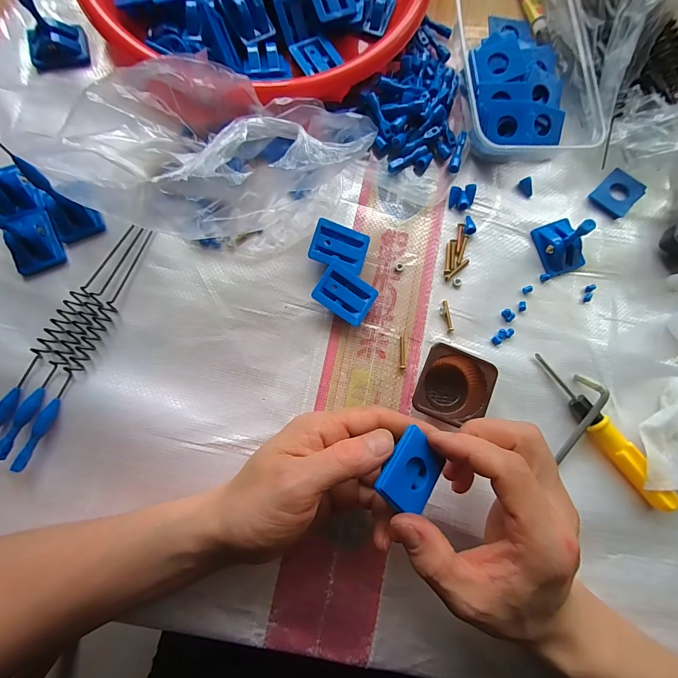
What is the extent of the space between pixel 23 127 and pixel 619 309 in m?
0.527

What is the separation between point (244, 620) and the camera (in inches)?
9.63

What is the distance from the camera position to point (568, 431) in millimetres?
280

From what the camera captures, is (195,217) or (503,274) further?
(503,274)

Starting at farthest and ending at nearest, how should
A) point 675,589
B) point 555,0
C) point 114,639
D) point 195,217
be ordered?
point 114,639, point 555,0, point 675,589, point 195,217

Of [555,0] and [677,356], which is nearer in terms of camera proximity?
[677,356]

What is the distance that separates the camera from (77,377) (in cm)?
26.6

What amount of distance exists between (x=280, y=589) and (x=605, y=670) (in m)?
0.200

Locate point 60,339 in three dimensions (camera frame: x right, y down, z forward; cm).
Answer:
(-20.9, 0.1, 27.1)

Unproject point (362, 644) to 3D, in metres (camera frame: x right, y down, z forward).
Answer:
(0.017, 0.215, 0.247)

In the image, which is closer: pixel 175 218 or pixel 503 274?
pixel 175 218

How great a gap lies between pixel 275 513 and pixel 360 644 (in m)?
0.153

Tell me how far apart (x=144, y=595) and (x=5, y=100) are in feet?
1.327

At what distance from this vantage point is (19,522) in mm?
252

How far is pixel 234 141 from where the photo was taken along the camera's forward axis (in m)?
0.249

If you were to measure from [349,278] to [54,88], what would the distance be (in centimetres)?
30.6

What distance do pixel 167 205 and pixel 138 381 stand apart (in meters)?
0.129

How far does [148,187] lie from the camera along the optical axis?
23.6 centimetres

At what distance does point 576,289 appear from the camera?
12.11 inches

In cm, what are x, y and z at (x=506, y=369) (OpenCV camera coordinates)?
(13.8, 2.5, 29.1)

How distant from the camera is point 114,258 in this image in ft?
0.932

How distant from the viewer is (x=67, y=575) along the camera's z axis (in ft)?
0.627

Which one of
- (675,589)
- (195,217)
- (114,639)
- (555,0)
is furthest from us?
(114,639)
